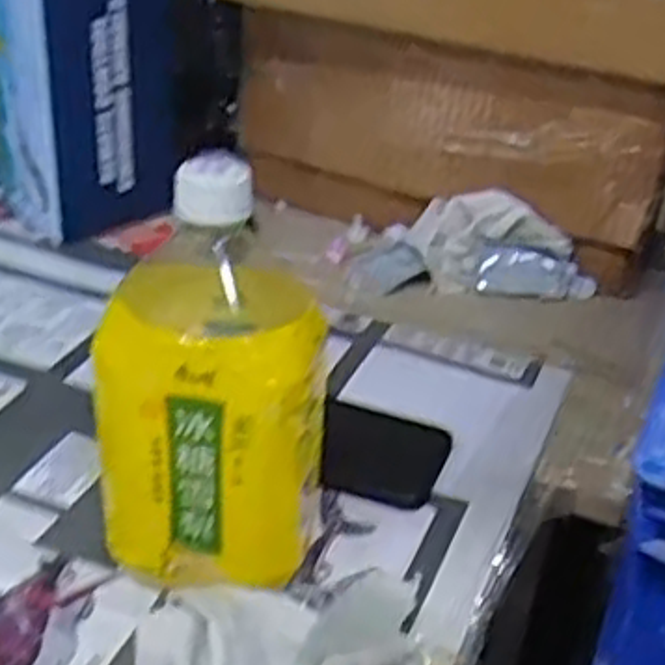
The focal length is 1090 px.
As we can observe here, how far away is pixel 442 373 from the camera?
712 millimetres

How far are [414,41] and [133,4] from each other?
20.0 cm

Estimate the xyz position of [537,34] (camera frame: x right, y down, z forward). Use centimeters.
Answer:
(13.3, -19.1, 71.6)

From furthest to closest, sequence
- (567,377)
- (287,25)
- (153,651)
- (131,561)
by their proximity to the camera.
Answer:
(287,25), (567,377), (131,561), (153,651)

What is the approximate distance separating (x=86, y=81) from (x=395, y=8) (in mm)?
220

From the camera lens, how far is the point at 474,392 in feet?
2.31

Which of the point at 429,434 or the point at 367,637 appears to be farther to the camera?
the point at 429,434

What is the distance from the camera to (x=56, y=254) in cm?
80.0

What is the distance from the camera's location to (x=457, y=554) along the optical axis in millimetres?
557

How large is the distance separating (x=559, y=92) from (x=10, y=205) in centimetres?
42.0

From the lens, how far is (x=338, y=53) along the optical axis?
81.2cm

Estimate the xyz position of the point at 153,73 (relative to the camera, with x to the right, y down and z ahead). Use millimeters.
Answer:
(-134, -194, 842)

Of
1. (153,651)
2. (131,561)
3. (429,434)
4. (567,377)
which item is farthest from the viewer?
(567,377)

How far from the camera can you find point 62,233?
0.81 meters

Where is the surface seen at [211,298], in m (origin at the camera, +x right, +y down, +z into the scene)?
(-0.057, -0.015, 0.516)

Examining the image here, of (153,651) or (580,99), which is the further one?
(580,99)

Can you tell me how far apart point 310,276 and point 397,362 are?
0.12 m

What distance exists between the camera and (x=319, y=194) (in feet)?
3.02

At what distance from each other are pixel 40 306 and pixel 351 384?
22.4 cm

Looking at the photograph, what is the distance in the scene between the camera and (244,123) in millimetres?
890

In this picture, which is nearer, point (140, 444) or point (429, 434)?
point (140, 444)

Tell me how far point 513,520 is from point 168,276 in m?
0.24

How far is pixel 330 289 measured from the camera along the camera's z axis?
80.0cm
